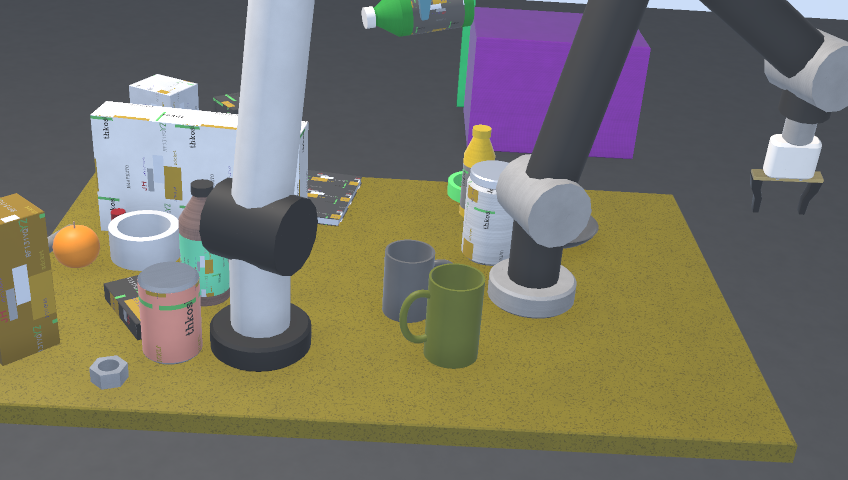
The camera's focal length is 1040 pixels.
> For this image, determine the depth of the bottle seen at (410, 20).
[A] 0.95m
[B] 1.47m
[B] 1.47m
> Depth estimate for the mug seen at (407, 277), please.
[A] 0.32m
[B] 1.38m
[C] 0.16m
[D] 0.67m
[B] 1.38m
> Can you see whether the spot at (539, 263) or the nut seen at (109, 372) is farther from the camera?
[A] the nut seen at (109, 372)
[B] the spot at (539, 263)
[B] the spot at (539, 263)
